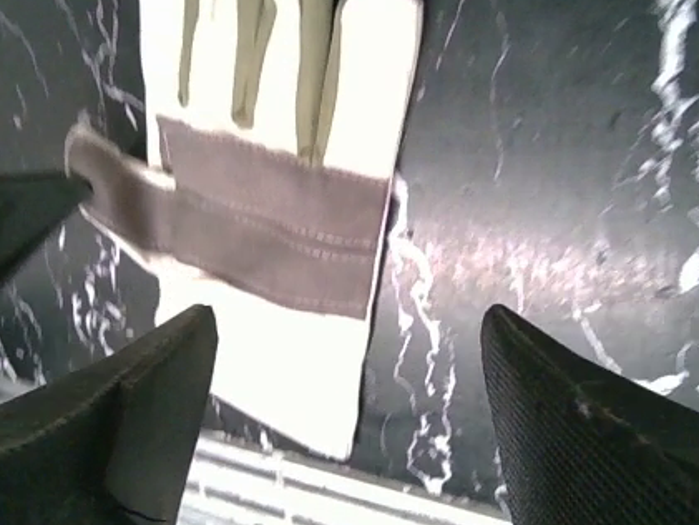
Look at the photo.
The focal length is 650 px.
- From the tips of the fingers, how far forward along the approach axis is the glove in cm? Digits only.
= 13.7
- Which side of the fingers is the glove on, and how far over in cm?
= 5.1 to the left
